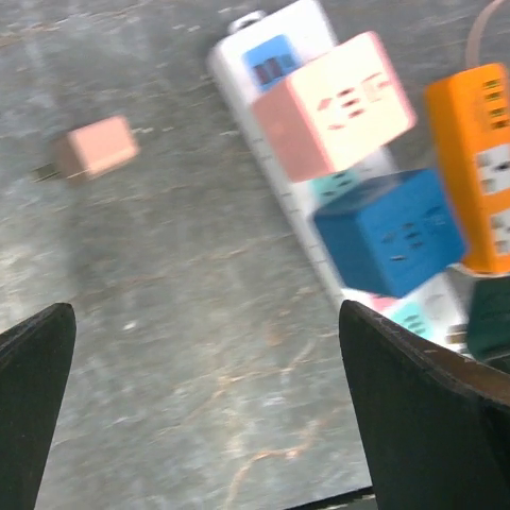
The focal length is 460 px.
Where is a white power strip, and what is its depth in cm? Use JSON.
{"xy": [427, 310], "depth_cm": 34.2}
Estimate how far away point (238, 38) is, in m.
0.292
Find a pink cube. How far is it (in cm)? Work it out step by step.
Pixel: (334, 112)
Opposite edges: (272, 147), (396, 77)
Span in pixels = √((396 - 272)² + (147 - 77)²) = 142 px
Actual span ≈ 7.8 cm
Depth = focal length × actual span / span in pixels = 460 × 7.8 / 142 = 25.3 cm
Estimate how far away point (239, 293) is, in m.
0.332
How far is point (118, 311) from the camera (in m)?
0.310
